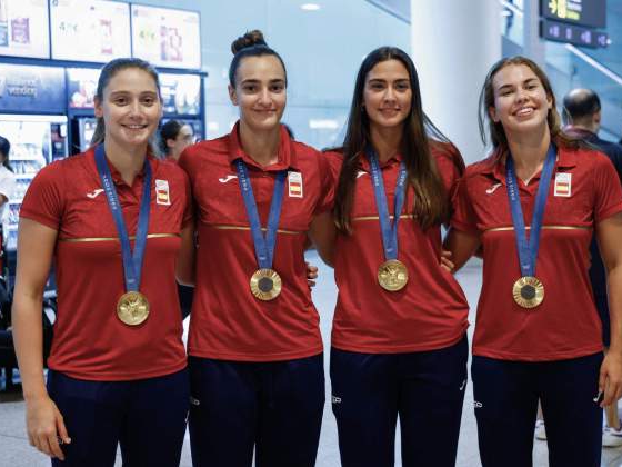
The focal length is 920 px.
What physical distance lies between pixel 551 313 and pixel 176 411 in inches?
47.5

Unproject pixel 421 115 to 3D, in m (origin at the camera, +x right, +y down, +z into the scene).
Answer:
(0.38, -0.41, 3.15)

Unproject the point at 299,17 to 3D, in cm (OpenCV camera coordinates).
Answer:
(-18, -325, 1383)

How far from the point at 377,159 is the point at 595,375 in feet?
3.29

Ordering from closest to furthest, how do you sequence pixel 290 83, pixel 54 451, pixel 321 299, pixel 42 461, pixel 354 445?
pixel 54 451
pixel 354 445
pixel 42 461
pixel 321 299
pixel 290 83

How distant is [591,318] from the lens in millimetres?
2958

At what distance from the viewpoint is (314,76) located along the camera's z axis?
46.1 feet

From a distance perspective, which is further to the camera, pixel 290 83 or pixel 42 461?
pixel 290 83

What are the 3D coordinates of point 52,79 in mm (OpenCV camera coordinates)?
(-2807, -1672, 10012)

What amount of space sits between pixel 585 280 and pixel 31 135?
315 inches

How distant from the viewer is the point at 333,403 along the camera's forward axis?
121 inches

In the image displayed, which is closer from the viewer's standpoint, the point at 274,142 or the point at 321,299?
the point at 274,142

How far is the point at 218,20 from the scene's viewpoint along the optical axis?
12482 mm

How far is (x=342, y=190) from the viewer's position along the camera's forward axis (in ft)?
10.1

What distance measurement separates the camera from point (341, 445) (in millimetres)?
3066

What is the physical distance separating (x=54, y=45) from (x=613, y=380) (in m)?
8.24

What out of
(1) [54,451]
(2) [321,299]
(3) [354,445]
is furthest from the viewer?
(2) [321,299]

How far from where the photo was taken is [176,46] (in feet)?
36.3

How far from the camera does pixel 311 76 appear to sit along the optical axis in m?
14.0

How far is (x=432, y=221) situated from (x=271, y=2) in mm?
10934

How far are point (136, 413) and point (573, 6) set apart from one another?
11.1 metres

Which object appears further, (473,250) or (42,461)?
(42,461)

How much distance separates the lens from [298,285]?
2.92 m
